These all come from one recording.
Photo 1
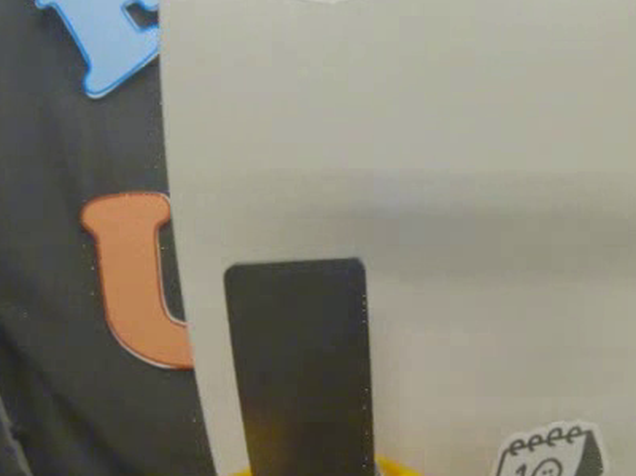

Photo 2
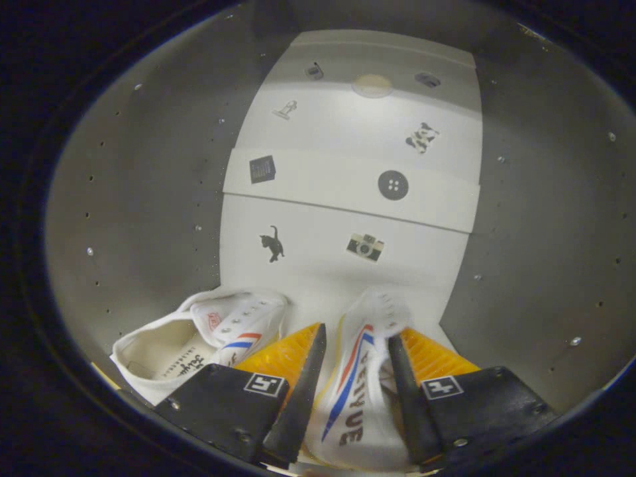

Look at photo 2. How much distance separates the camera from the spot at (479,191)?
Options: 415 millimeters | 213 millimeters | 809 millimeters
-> 213 millimeters
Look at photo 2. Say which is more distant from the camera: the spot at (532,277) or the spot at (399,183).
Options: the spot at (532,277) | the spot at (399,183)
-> the spot at (399,183)
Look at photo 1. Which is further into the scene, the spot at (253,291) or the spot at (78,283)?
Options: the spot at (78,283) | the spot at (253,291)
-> the spot at (78,283)
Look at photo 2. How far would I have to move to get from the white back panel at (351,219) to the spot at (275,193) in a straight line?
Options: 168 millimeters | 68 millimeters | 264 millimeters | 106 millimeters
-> 106 millimeters
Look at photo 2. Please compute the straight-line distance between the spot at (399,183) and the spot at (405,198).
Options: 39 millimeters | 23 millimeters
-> 23 millimeters
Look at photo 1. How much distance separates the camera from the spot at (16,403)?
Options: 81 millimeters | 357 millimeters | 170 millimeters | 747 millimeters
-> 747 millimeters
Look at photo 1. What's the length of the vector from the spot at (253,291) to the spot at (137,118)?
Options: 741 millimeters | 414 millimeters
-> 741 millimeters
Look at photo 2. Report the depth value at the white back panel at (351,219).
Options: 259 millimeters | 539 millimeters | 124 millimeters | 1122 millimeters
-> 259 millimeters
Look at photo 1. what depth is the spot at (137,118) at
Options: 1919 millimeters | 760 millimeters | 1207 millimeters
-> 760 millimeters
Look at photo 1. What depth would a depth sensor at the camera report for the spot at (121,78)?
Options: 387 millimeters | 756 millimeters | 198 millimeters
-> 756 millimeters
